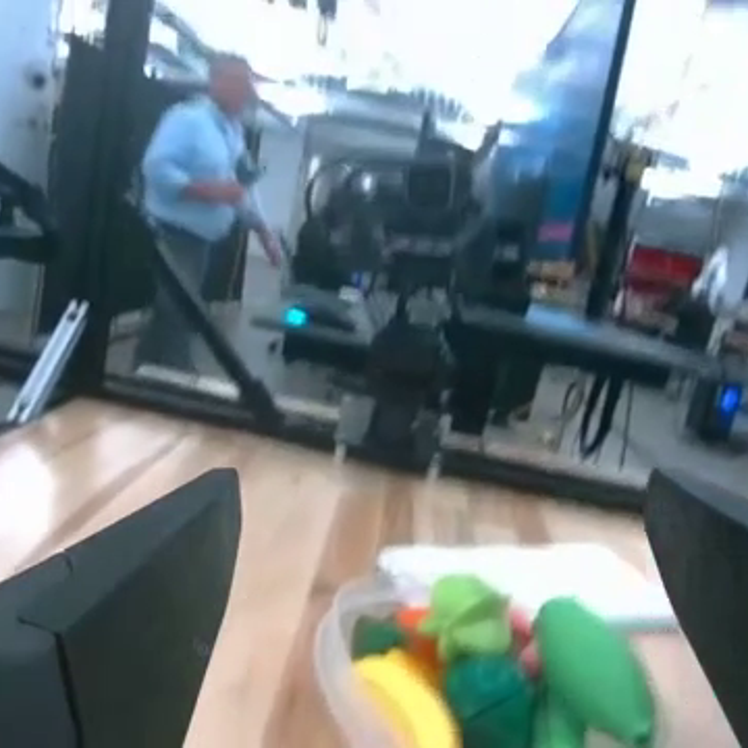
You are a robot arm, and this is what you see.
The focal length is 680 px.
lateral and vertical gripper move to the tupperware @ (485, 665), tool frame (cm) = right 4.2 and down 20.3
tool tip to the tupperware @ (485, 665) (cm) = 27.3
